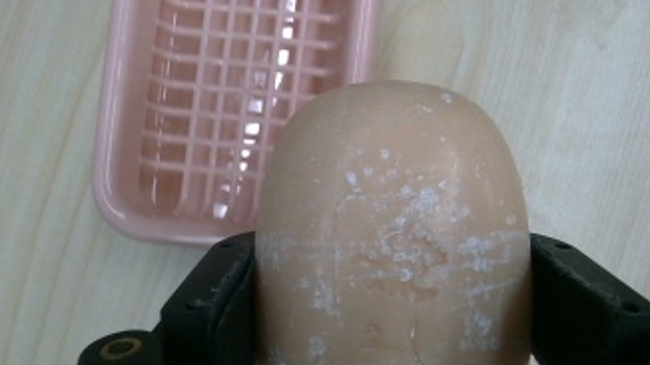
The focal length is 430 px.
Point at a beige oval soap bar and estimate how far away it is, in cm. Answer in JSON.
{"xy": [393, 238], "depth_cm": 7.4}
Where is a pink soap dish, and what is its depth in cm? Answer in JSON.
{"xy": [220, 60], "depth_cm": 16.0}
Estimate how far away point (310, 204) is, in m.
0.077
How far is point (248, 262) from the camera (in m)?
0.085
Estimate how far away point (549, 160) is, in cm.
16.6
